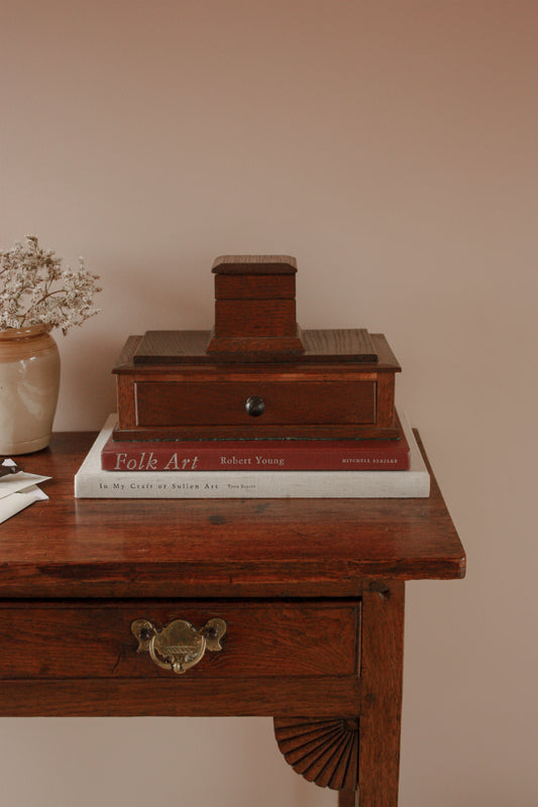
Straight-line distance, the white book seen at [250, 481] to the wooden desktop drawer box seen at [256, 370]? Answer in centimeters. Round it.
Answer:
Straight line: 10 centimeters.
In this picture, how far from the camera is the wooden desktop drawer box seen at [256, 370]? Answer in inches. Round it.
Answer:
51 inches, roughly.
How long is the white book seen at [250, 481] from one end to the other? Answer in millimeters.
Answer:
I'd guess 327 millimeters.
